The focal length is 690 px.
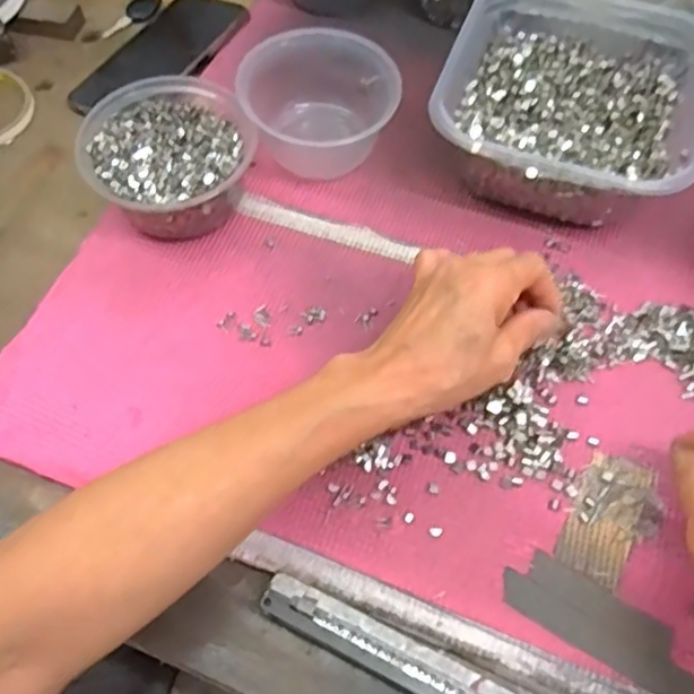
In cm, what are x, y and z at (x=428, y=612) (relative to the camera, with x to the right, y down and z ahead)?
(4.4, 14.2, 36.8)

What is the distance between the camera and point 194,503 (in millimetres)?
310

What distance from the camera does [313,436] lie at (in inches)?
13.03

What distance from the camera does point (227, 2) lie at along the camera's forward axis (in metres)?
0.654

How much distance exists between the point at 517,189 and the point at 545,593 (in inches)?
10.12

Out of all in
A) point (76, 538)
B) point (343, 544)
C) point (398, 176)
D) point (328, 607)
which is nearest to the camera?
point (76, 538)

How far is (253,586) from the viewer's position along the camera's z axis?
0.385 meters

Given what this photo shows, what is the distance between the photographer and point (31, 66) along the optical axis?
22.97 inches

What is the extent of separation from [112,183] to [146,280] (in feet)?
0.219

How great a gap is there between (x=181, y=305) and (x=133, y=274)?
43 millimetres

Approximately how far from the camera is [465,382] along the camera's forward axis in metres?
0.359

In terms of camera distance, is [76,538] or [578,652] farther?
[578,652]

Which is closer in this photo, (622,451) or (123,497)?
(123,497)

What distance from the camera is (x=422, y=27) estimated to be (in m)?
0.613

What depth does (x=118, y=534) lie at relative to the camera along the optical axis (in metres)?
0.296

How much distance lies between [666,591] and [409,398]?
17.7 centimetres

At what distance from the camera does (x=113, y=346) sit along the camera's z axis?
0.446m

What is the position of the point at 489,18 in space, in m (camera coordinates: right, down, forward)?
(0.104, -0.238, 0.498)

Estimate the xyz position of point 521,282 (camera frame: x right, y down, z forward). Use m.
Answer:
(0.096, -0.036, 0.378)

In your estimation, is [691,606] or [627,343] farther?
[627,343]

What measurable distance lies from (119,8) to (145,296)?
1.019ft

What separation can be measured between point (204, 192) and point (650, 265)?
305mm

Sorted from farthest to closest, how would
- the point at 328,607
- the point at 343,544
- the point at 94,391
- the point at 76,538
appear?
the point at 94,391
the point at 343,544
the point at 328,607
the point at 76,538
